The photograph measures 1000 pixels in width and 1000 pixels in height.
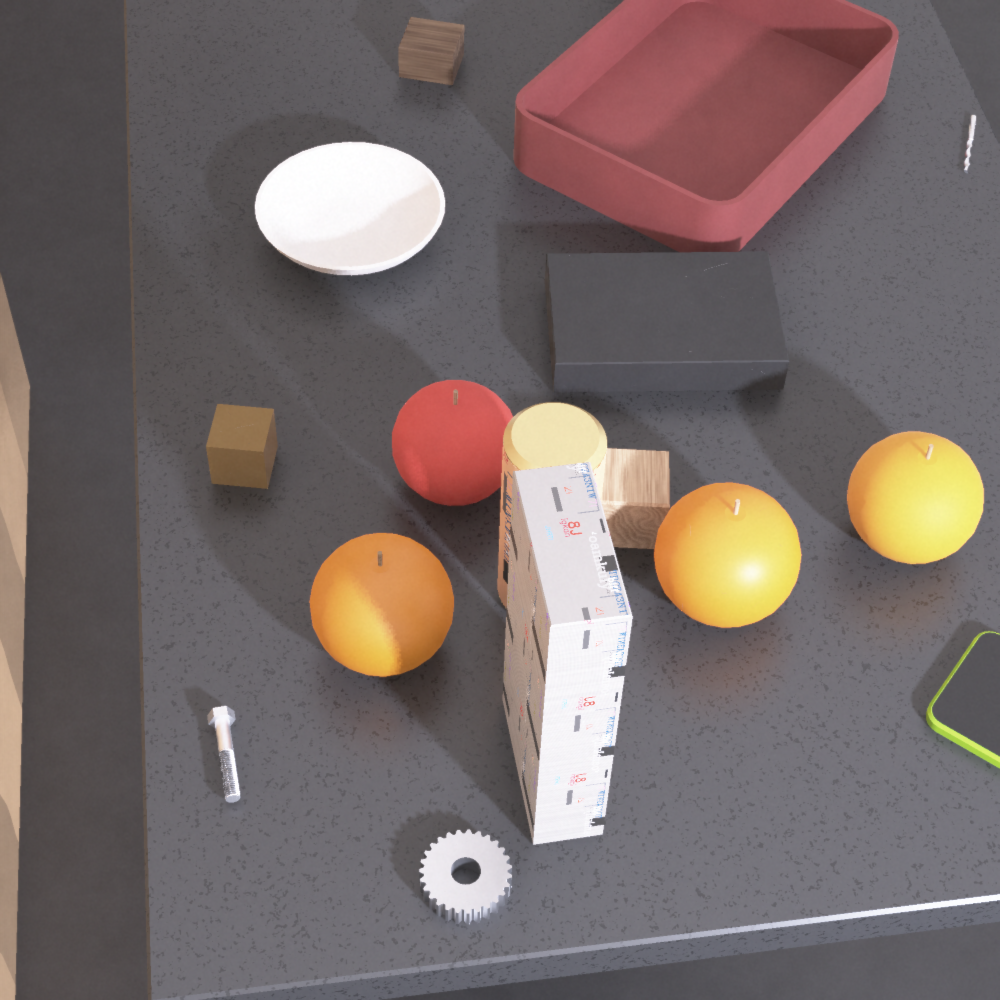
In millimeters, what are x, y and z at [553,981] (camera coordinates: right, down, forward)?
(55, 499, 1890)

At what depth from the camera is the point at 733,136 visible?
1280mm

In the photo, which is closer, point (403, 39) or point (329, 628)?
point (329, 628)

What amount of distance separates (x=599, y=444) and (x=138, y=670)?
130.4 cm

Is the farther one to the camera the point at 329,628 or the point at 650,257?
the point at 650,257

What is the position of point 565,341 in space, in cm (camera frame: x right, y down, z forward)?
(4.0, -9.7, 111.8)

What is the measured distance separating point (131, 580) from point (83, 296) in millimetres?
498

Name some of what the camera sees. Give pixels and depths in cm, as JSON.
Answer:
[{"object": "tray", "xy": [702, 111], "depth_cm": 129.7}]

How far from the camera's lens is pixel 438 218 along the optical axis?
46.65 inches

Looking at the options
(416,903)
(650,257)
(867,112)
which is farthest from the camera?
(867,112)

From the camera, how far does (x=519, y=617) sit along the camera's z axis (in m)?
0.874

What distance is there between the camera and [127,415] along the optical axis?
7.767ft

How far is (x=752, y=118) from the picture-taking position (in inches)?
50.92

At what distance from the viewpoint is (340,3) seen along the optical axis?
1.372m

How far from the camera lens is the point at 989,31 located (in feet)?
9.603

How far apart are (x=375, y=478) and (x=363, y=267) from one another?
154 mm

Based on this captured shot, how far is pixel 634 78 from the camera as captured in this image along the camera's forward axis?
1319 mm

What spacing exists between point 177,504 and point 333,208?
26.4cm
